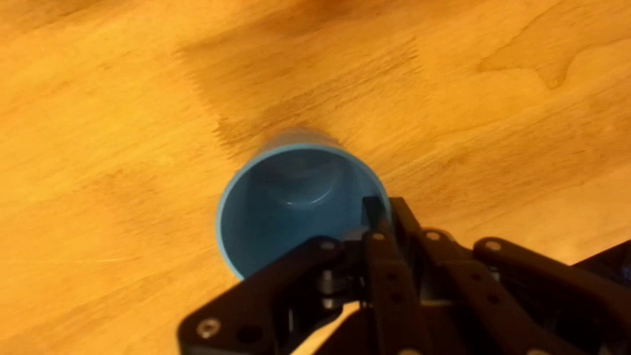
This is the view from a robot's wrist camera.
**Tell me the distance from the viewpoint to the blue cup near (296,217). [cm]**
21.9 cm.

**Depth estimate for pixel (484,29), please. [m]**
0.223 m.

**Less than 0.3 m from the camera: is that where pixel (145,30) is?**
Yes.

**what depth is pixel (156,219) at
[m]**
0.235 m.

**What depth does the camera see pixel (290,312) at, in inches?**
4.1 in.

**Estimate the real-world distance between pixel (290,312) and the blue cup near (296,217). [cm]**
11.6 cm.

